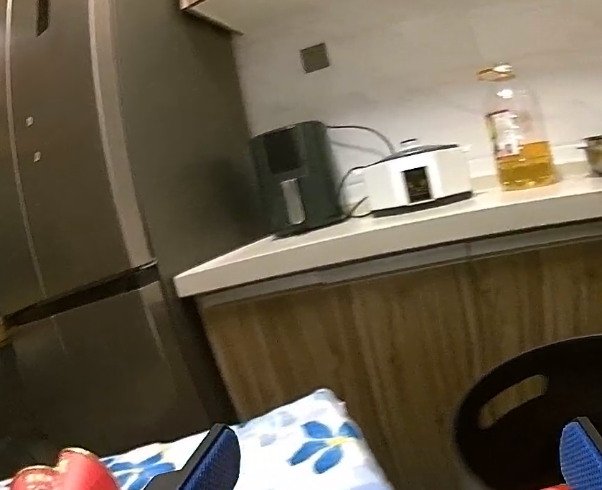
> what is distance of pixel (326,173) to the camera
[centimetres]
~121.4 centimetres
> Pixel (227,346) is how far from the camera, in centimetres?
~98.6 centimetres
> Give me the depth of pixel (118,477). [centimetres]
~43.0 centimetres
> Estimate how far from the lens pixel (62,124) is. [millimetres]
~885 millimetres
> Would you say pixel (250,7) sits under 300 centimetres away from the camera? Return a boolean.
true
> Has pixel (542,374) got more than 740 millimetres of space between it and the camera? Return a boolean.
false
